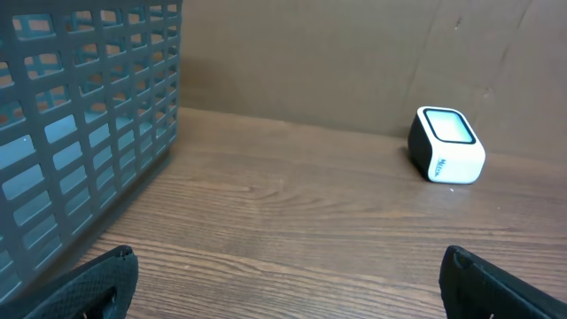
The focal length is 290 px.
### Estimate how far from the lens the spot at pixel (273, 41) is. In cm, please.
55.5

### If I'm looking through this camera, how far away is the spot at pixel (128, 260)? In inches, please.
3.5

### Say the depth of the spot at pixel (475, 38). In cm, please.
50.5

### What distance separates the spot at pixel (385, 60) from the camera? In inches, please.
21.4

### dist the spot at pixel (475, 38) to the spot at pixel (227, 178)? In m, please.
0.493

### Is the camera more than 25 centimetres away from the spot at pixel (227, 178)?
Yes

